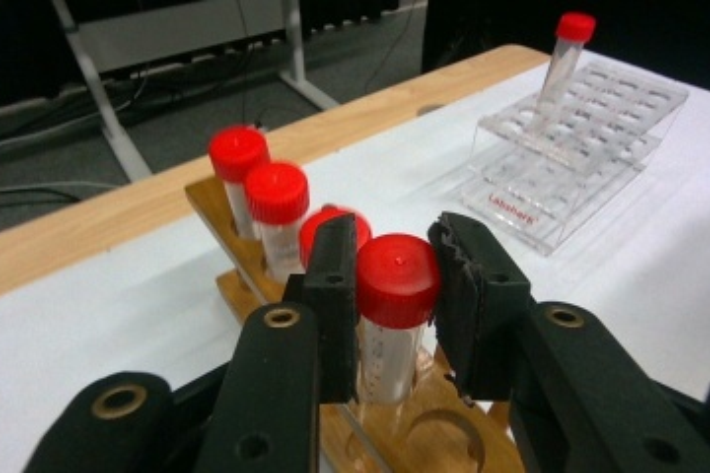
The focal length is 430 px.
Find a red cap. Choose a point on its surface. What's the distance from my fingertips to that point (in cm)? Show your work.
Where the fingertips would meet: pixel (393, 265), depth ≈ 11.4 cm
Red cap: pixel (399, 280), depth ≈ 8.4 cm
Forward = object depth − fingertip depth = 8.4 − 11.4 = -3.0 cm
Right of the fingertips ≈ -0.1 cm
Down from the fingertips ≈ 0.1 cm
Straight-line distance = √(forward² + right² + down²) = √((-3.0)² + (-0.1)² + 0.1²) = 3.0 cm
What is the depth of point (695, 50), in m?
0.887
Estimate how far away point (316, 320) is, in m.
0.070
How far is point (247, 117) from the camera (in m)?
1.663
